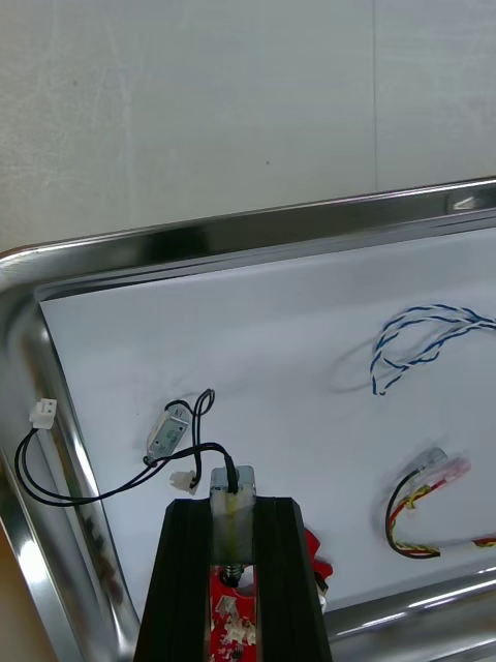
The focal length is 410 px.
Which one is closer to the lens, the tray near <257, 233> or the point at <208, 409>, in this image? Reply in plain English.

The tray near <257, 233> is closer to the camera.

What depth would a depth sensor at the camera report for the point at <221, 636>? Reply in plain English.

The camera is 20.7 cm from the point at <221, 636>.

Along the viewing direction, how far away is the point at <257, 159>? Reply in plain English.

It's 15.5 cm away.

Find the distance between the point at <141, 65> and the camera. Reply in plain English.

The camera is 13.9 cm from the point at <141, 65>.

How far apart, point to point, are the tray near <257, 233> and the point at <257, 159>? Reply in plain English.

They're about 4.0 cm apart.

Is the point at <410, 175> nearer to the point the photo was taken from than the point at <469, 387>? True or false?

True.

Give me the range from the camera to the point at <59, 85>. Reply in plain English.

It's about 13.7 cm away.

